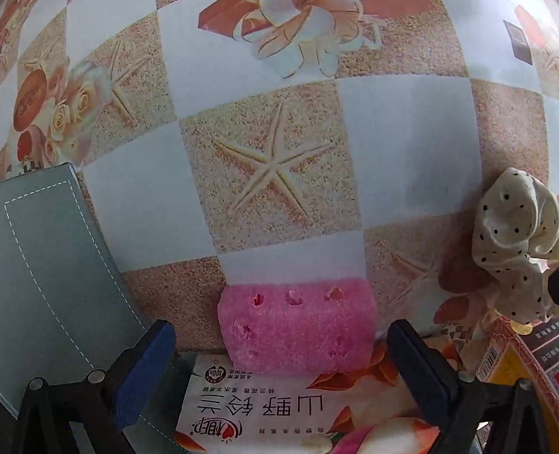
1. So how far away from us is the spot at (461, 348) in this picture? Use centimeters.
Approx. 12.8 cm
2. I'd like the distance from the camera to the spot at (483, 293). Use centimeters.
Approx. 11.1 cm
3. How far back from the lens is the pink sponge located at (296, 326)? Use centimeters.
Approx. 10.2 cm
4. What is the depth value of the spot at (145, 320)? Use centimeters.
Approx. 13.0 cm
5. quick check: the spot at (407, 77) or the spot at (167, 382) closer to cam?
The spot at (407, 77)
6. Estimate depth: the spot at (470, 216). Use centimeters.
Approx. 9.8 cm
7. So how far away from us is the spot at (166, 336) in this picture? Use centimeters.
Approx. 9.4 cm
